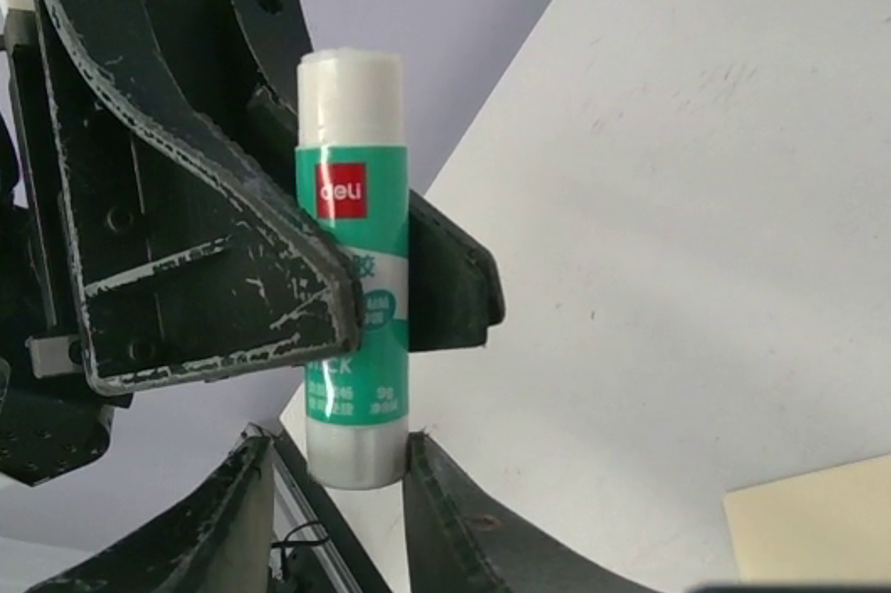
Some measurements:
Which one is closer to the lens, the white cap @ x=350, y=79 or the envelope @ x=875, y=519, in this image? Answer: The white cap
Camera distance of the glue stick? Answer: 11.4 cm
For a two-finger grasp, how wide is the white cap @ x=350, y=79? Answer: 1.6 cm
